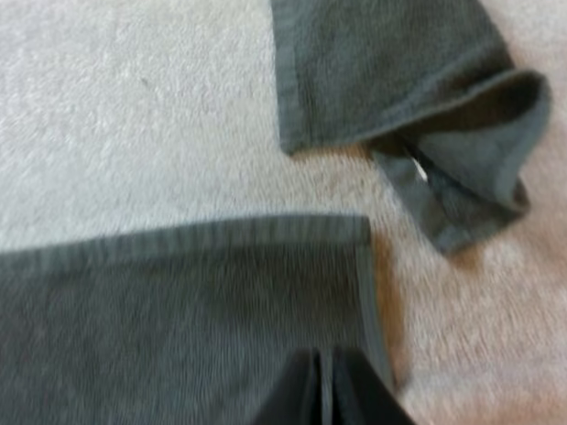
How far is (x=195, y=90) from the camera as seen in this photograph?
28.4cm

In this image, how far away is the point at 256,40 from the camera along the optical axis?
0.285 meters

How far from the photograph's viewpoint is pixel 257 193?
0.275m

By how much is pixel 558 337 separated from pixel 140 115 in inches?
8.95

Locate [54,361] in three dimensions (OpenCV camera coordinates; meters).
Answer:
(-0.108, 0.071, 0.266)

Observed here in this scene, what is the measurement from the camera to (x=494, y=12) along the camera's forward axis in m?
0.285

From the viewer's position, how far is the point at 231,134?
0.280 m

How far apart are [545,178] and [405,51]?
9.1cm

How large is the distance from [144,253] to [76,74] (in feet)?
0.324

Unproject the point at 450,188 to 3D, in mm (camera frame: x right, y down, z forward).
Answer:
(79, -12, 265)

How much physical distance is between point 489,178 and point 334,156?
0.239 feet

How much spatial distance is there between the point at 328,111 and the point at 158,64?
90 mm

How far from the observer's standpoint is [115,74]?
0.287 metres

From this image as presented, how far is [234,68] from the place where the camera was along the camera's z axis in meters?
0.284

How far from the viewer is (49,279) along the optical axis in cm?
27.3

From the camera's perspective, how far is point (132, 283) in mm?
270

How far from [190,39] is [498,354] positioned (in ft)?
0.698

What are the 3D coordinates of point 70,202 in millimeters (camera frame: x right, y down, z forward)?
(-105, -5, 280)
